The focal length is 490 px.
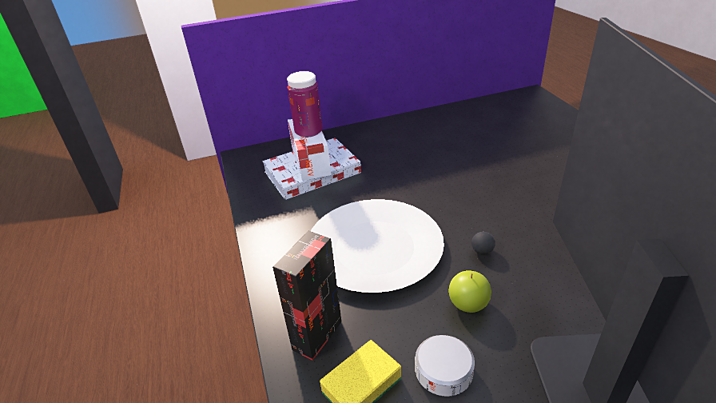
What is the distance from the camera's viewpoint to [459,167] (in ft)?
3.788

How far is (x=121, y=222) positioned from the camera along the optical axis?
2324 millimetres

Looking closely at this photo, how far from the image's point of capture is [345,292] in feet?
2.838

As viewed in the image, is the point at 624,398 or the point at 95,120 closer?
the point at 624,398

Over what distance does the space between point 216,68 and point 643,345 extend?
101.6 centimetres

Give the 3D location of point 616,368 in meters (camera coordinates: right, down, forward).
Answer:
(0.311, 0.201, 0.588)

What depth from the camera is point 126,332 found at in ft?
5.895

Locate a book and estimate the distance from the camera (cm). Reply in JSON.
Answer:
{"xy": [291, 177], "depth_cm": 111.0}

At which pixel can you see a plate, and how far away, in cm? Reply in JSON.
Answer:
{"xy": [381, 245], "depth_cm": 95.1}

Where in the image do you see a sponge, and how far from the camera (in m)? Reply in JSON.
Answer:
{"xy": [362, 377], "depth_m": 0.693}

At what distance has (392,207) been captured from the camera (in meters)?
1.025

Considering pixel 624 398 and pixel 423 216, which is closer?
pixel 624 398

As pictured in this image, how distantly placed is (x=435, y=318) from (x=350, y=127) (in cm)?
68.4

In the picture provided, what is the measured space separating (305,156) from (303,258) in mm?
430

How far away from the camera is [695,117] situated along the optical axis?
0.459m

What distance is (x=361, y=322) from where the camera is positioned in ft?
2.656

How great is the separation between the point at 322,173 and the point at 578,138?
0.556m

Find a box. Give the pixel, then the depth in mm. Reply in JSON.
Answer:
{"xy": [310, 154], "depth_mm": 1061}

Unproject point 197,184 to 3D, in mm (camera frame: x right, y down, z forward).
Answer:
(-835, -90, 2544)

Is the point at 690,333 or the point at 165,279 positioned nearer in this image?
the point at 690,333

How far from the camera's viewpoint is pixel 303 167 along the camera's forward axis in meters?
1.075
